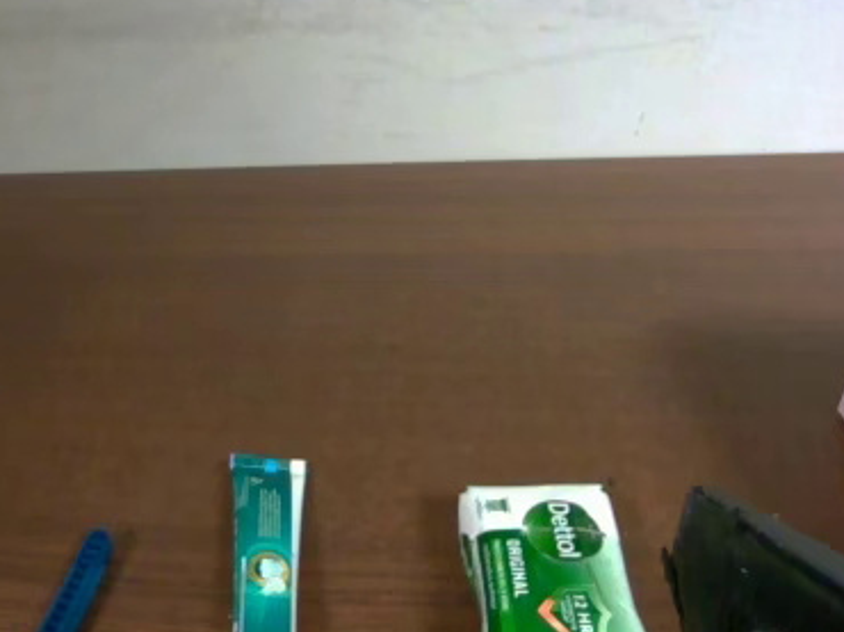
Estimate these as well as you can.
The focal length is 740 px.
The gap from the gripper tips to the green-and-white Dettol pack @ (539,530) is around 8 in.
